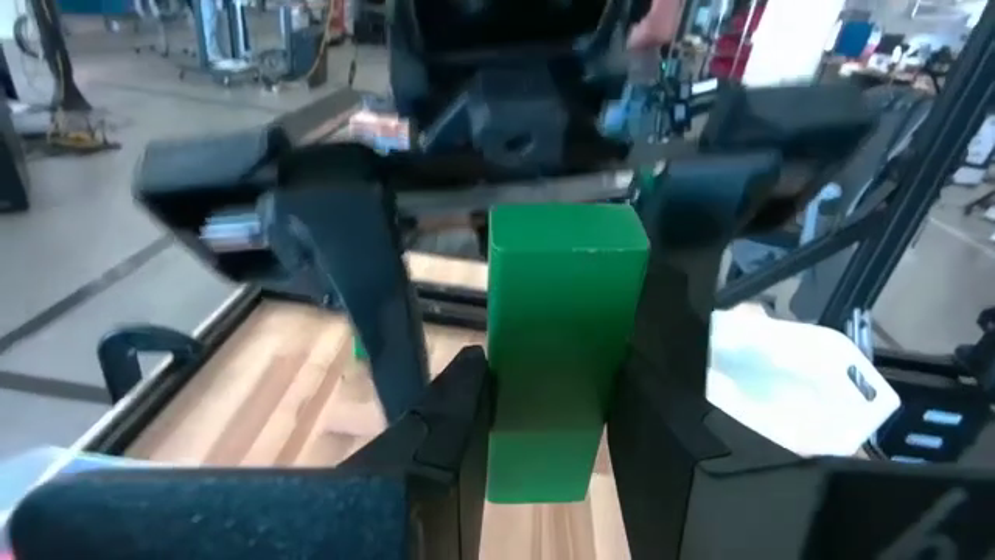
Input: Jaw opening for the green block in centimeters?
Output: Approximately 2.5 centimeters
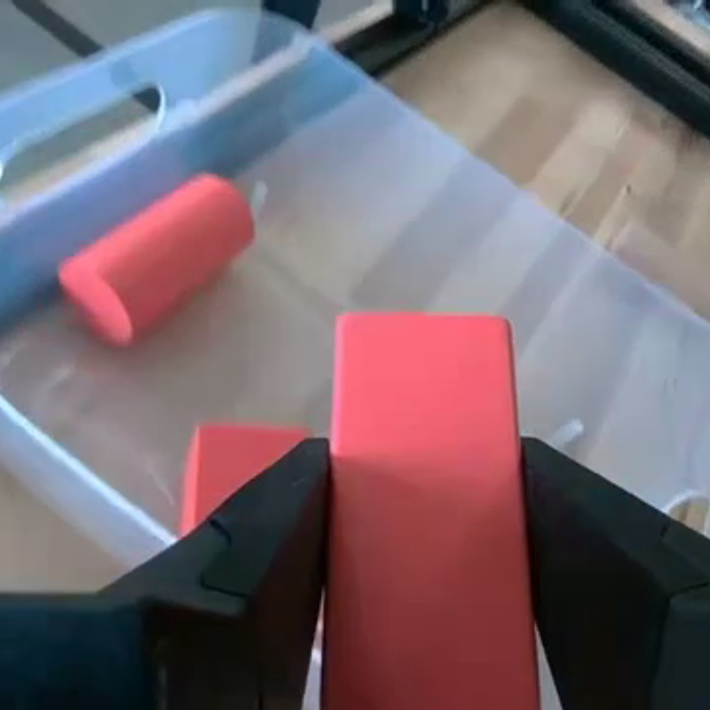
Input: Jaw opening for the cylinder in centimeters?
Output: Approximately 3.1 centimeters
